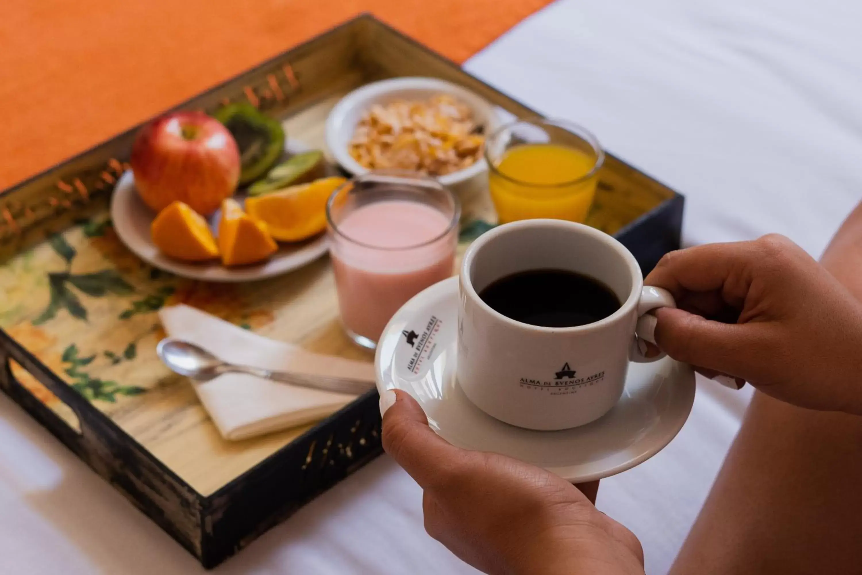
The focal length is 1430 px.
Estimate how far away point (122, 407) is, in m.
0.820
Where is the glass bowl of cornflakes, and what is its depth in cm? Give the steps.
Location: (414, 129)
Endpoints: (327, 122), (493, 131)
Span in the image = sqrt((493 - 327)^2 + (131 - 122)^2) = 166 px
Actual span: about 11.4 cm
Distance from the camera = focal length * actual span / span in the image = 1430 * 11.4 / 166 = 98.2 cm
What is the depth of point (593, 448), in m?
0.663
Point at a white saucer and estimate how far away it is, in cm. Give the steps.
Location: (480, 430)
Endpoints: (377, 352), (669, 440)
Span in the image = sqrt((669 - 377)^2 + (440 - 352)^2) = 305 px
Actual span: about 14.4 cm
Distance from the camera = focal length * actual span / span in the image = 1430 * 14.4 / 305 = 67.5 cm
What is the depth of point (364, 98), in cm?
101.2
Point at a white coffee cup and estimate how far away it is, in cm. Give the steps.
Location: (541, 352)
Endpoints: (521, 427), (581, 225)
Span in the image = sqrt((581 - 521)^2 + (427 - 225)^2) = 211 px
Actual span: about 9.7 cm
Distance from the camera = focal length * actual span / span in the image = 1430 * 9.7 / 211 = 65.7 cm
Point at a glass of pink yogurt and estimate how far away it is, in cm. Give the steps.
Location: (388, 246)
Endpoints: (353, 340), (415, 173)
Span in the image = sqrt((415 - 353)^2 + (340 - 173)^2) = 178 px
Actual span: about 10.7 cm
Distance from the camera = focal length * actual span / span in the image = 1430 * 10.7 / 178 = 86.0 cm
